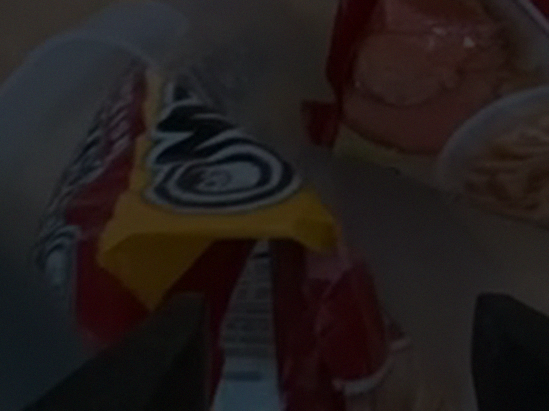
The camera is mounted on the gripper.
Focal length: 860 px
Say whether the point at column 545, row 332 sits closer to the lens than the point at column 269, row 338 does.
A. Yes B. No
A
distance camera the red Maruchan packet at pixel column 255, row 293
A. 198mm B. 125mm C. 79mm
B
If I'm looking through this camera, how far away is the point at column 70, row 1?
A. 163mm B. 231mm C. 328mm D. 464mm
B
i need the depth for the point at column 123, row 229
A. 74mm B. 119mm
B
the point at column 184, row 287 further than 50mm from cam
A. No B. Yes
B
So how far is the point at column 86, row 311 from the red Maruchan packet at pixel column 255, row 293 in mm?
25mm
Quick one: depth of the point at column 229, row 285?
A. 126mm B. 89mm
A
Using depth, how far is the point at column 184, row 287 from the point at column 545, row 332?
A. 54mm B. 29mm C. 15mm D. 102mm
A
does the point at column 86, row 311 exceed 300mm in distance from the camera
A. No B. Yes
A
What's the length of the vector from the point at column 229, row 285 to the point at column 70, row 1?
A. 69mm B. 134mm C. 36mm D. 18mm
B
